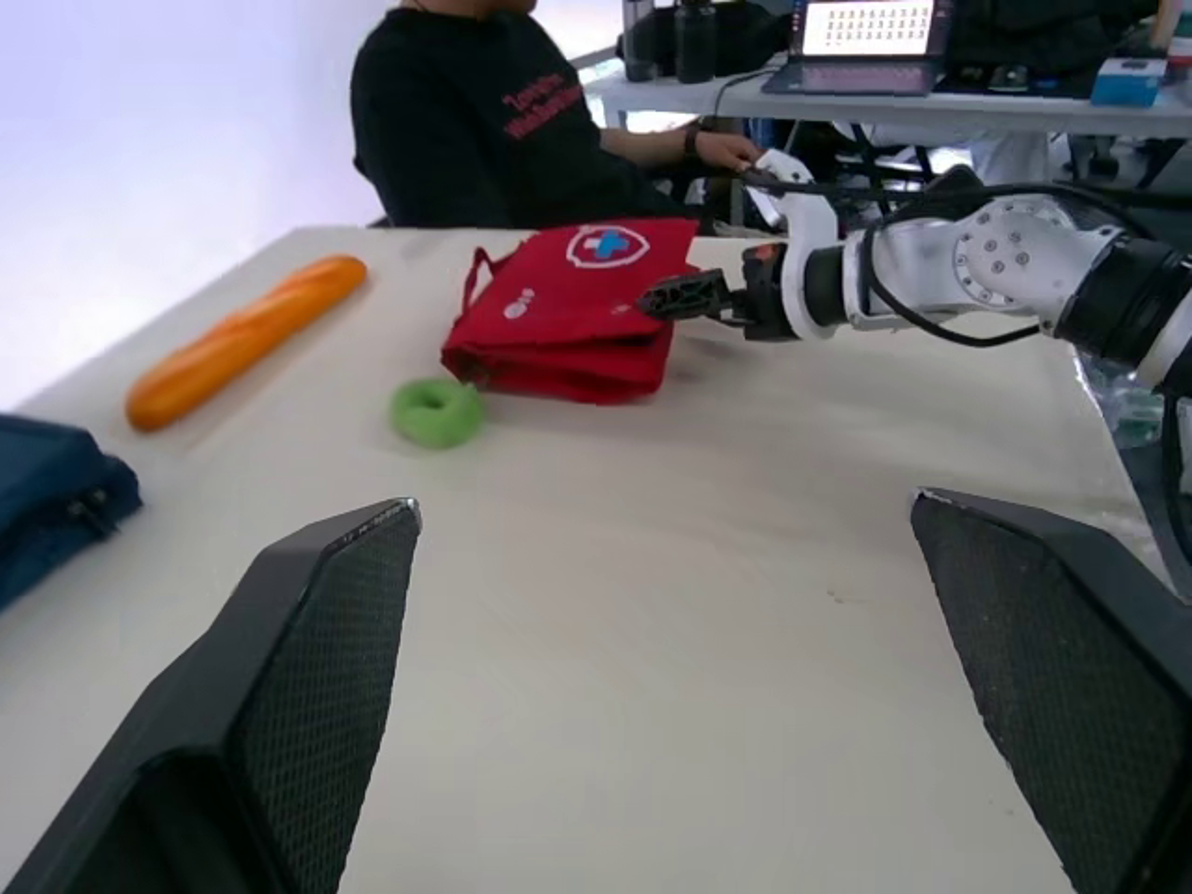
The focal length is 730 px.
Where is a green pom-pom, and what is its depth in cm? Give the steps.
Position in the image: (436, 414)
Endpoints: (390, 413), (483, 413)
Size in pixels = 483 − 390 = 93 px
Physical size ≈ 6.3 cm
Distance from the camera = focal length × physical size / size in pixels = 730 × 6.3 / 93 = 49.5 cm
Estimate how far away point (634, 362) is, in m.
0.481
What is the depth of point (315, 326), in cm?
63.1
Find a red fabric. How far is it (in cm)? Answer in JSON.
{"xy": [555, 326], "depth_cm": 49.1}
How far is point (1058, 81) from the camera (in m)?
1.214
